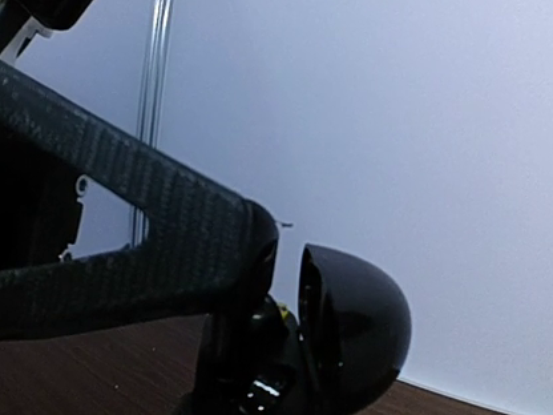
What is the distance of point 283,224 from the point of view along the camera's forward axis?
73.3cm

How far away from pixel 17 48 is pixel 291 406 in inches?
4.76

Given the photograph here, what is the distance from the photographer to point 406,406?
547mm

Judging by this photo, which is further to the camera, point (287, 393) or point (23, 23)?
point (23, 23)

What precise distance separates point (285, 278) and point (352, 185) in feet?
0.647

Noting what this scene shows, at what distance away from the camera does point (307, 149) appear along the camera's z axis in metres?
0.699

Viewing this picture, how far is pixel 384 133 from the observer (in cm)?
63.0

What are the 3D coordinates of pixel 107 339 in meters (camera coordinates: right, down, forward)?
(-0.242, 0.195, 0.605)

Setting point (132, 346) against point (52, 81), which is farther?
point (52, 81)

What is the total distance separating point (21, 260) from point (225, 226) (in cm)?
6.5

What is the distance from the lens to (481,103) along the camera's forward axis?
551mm

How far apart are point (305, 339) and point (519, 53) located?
57.9 centimetres

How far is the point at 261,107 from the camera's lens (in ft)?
2.422

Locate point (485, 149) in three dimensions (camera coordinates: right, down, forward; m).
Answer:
(0.279, -0.072, 0.554)

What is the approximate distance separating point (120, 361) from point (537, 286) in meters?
0.565

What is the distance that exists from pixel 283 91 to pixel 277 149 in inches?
3.77

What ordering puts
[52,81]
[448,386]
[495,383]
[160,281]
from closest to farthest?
[160,281], [495,383], [448,386], [52,81]

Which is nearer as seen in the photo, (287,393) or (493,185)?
(287,393)

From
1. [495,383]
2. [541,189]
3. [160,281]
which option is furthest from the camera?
[495,383]

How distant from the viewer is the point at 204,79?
804mm

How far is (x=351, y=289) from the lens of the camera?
0.260 feet

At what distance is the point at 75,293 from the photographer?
0.206 feet

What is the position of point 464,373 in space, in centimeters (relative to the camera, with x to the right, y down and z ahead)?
(27.1, 24.0, 58.3)
